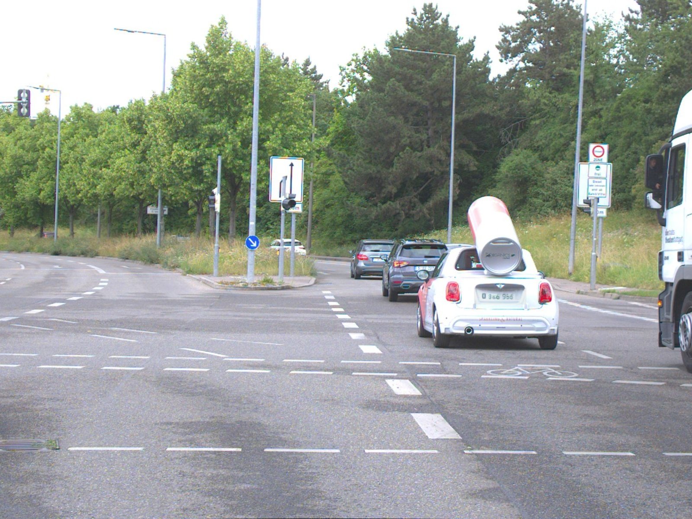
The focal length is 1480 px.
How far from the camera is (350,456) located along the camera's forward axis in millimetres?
10121

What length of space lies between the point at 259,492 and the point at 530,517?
1.66 metres

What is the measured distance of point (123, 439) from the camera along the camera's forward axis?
1079cm

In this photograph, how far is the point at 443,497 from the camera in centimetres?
870

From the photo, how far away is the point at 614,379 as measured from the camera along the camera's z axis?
16.2 m

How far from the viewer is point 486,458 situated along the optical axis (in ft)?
33.4

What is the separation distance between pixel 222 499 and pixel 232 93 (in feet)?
179

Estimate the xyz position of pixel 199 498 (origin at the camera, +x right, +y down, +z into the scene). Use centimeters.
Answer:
(-85, 137, 854)

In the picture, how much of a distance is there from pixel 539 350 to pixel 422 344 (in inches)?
68.6

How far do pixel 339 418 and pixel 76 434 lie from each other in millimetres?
2306

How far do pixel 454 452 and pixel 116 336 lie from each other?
12287 mm

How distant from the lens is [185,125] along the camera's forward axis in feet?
200

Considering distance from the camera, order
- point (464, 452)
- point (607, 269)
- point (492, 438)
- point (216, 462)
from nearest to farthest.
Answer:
point (216, 462) < point (464, 452) < point (492, 438) < point (607, 269)

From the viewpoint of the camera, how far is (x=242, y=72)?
6165 centimetres

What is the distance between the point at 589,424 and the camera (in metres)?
12.0

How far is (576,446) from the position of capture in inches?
425

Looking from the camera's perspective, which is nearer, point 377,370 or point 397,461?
point 397,461

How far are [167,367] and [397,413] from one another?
4646 mm

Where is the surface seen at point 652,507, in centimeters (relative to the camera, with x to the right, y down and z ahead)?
(174, 140, 845)

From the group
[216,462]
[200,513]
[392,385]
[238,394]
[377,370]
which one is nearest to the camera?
[200,513]

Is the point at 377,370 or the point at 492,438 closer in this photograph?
the point at 492,438

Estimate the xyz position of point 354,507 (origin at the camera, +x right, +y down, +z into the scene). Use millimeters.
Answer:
(48, 1368, 8243)

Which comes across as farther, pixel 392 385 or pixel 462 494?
pixel 392 385
